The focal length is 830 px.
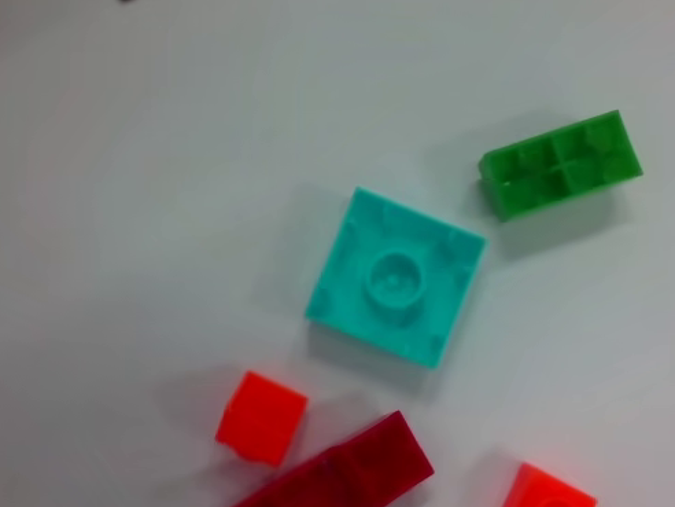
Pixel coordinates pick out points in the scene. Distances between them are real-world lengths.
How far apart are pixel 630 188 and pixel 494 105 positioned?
3.7 cm

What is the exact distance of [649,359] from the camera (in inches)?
7.75

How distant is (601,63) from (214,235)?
0.10 m

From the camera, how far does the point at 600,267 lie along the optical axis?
0.20 m

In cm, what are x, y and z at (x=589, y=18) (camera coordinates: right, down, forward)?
(6.0, -5.7, 20.6)

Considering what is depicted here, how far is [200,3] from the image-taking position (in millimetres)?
203

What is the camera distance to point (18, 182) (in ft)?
0.64

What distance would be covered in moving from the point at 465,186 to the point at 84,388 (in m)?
0.10

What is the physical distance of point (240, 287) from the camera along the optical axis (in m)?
0.20

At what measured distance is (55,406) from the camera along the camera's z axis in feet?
0.62

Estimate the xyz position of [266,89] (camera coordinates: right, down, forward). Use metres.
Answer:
(-0.017, -0.039, 0.201)

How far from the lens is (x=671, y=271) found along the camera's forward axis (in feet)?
0.66

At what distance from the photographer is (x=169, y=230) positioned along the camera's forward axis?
7.72 inches

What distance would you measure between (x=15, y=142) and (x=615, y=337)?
0.485 feet

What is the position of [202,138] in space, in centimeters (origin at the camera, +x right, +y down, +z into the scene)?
(-3.2, -2.8, 19.9)

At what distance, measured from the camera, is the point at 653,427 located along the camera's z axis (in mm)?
195

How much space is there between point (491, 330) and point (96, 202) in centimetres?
9.8

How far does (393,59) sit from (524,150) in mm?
39
